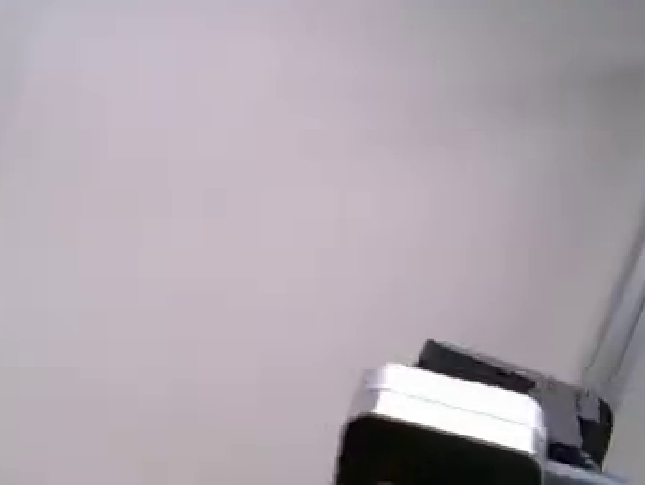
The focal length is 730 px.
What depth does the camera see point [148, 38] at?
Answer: around 35.4 in
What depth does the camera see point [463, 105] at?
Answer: around 35.4 in
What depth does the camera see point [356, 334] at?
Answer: around 35.1 in
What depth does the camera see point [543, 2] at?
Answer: around 35.4 in
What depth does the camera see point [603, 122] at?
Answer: around 35.4 in
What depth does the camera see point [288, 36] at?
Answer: around 35.4 in
